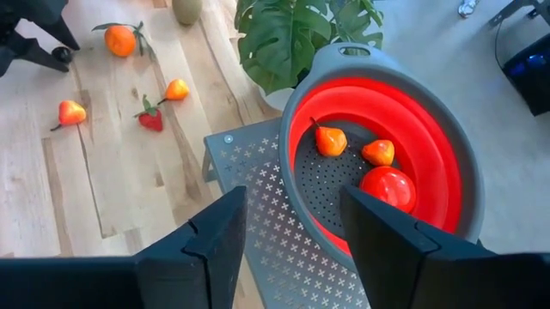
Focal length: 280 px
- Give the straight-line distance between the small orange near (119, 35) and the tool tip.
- Around 44cm to the small orange near (119, 35).
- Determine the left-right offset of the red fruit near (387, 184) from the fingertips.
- 10cm to the right to line up with the red fruit near (387, 184).
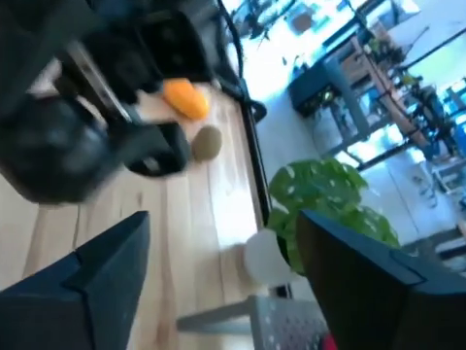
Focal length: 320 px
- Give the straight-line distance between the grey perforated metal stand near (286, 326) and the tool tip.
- Around 26cm to the grey perforated metal stand near (286, 326).
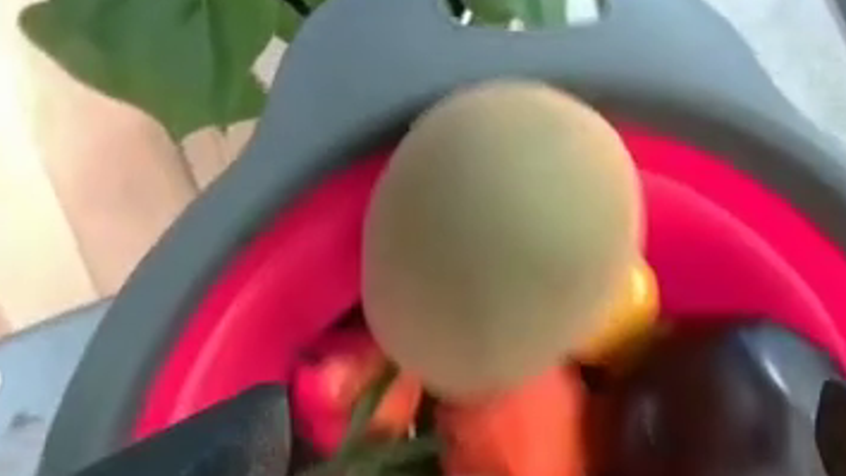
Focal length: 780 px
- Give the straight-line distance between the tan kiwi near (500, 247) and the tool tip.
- Around 3cm to the tan kiwi near (500, 247).
